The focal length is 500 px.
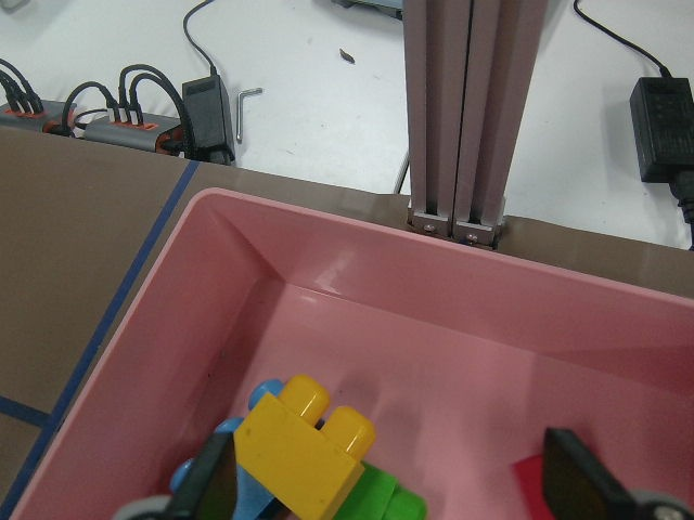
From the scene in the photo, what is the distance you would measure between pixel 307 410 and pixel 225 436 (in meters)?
0.13

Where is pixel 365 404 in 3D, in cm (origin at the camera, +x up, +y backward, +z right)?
(-9.5, -33.0, 1.1)

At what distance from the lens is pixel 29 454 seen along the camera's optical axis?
34.9 centimetres

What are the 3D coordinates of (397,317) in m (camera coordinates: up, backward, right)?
(-0.041, -0.354, 0.034)

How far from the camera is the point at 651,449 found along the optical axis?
296 millimetres

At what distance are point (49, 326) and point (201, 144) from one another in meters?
0.22

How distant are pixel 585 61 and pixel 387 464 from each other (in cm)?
45.6

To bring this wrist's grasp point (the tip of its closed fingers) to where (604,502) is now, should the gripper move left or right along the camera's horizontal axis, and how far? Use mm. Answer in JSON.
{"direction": "right", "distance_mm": 44}

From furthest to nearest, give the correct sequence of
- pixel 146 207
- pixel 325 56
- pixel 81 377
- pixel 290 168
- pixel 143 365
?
pixel 325 56, pixel 290 168, pixel 146 207, pixel 81 377, pixel 143 365

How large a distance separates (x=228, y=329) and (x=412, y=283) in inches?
5.66

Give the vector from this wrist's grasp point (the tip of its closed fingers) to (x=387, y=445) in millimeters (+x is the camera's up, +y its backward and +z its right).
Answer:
(-59, -156, 12)

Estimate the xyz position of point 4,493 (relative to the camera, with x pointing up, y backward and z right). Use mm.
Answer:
(-159, -339, -234)

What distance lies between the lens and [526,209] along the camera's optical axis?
45.7 centimetres

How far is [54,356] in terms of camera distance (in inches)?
15.04

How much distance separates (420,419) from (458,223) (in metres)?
0.14

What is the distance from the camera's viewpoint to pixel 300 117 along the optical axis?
0.54 m

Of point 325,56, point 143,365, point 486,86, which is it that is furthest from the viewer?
point 325,56

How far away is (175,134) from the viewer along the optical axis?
0.53 meters

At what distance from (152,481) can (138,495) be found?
13 millimetres

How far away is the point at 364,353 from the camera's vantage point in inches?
13.61

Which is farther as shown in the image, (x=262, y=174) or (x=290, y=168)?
(x=290, y=168)

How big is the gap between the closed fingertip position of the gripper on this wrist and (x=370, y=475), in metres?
0.13

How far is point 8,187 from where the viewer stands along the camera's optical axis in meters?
0.47

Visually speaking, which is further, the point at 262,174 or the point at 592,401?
the point at 262,174

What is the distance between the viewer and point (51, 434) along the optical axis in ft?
1.16

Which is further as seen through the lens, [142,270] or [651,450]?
[142,270]

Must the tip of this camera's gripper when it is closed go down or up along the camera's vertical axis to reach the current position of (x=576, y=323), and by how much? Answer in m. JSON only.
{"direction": "up", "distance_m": 0.022}
